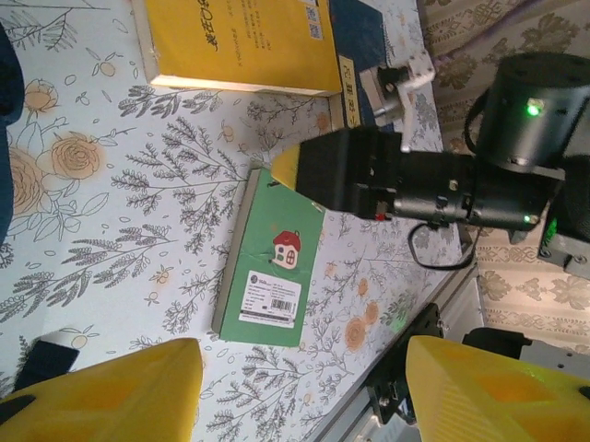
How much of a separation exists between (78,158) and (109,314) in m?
0.102

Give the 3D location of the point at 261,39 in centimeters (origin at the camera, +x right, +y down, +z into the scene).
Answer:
(-3.3, -16.1, 31.5)

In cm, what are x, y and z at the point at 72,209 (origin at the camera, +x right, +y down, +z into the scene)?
(-14.1, -0.8, 22.2)

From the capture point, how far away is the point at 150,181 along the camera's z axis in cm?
25.8

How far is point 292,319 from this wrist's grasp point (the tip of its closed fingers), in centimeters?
24.6

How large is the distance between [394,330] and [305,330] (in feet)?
0.585

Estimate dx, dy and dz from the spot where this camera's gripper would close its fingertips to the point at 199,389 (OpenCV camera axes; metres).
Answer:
(-0.028, 0.010, 0.001)

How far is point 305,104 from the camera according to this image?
378mm

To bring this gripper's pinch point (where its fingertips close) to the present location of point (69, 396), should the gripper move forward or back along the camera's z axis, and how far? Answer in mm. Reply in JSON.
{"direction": "back", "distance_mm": 28}

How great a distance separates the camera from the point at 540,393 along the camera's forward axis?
0.211 ft

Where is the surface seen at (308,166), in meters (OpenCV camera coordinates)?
(0.007, -0.040, 0.258)

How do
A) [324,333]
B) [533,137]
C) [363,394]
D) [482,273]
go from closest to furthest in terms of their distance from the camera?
[533,137] < [324,333] < [363,394] < [482,273]

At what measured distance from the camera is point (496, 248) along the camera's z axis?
0.682 m

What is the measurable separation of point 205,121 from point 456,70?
0.521 meters

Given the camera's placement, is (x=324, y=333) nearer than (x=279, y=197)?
No

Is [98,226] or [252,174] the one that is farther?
[252,174]

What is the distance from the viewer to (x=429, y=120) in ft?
1.939

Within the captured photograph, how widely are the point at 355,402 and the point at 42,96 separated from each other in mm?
418

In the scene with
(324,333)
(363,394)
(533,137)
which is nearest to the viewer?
(533,137)

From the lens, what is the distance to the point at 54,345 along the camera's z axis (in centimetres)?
20.5

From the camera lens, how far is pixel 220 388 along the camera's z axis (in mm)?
292

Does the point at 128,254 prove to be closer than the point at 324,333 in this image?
Yes

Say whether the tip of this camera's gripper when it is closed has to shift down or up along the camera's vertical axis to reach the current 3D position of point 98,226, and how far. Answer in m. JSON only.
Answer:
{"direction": "up", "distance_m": 0.031}

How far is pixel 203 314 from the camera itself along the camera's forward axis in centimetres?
28.4

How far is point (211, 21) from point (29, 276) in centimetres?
22.1

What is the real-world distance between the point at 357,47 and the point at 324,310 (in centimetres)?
31.3

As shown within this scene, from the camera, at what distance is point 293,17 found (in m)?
0.346
